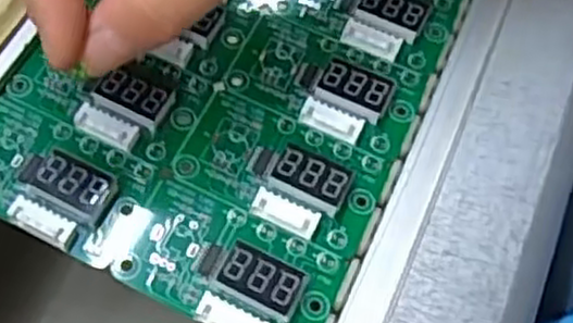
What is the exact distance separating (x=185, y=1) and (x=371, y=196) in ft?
0.304

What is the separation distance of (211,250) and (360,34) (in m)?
0.094

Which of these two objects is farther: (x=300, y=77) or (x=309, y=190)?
(x=300, y=77)

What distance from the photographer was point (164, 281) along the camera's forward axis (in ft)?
0.759

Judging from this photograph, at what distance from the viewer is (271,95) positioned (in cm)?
26.5

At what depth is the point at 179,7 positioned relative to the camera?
0.197 m

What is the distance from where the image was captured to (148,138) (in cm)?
25.1

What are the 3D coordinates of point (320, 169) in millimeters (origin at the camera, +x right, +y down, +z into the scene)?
(10, 2, 246)

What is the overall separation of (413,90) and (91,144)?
110 mm

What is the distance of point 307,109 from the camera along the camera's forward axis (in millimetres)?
260

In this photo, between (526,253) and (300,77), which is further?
(300,77)

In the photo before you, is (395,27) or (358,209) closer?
(358,209)

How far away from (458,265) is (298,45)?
94 millimetres

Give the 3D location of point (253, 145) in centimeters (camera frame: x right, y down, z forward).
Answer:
(-1.1, -0.5, 25.6)

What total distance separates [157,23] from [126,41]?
11 millimetres

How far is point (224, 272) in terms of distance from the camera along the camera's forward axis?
0.748 ft

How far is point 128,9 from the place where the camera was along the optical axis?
19.7 centimetres

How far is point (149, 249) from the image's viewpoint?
23.5cm

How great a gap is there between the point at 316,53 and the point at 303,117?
0.028 metres

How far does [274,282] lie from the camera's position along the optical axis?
0.748 ft

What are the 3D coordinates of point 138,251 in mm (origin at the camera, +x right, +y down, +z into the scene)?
(-44, 27, 235)
